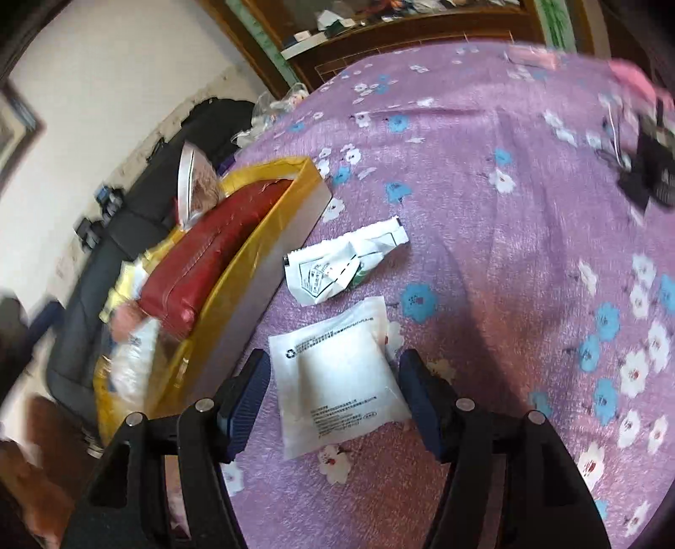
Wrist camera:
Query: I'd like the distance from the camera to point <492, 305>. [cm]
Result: 11.4 centimetres.
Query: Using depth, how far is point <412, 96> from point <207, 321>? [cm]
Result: 35.3 centimetres.
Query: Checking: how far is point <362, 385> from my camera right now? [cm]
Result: 12.1 centimetres.
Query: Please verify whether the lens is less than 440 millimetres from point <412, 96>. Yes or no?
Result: Yes.
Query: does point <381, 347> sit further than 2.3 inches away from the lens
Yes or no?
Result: Yes.
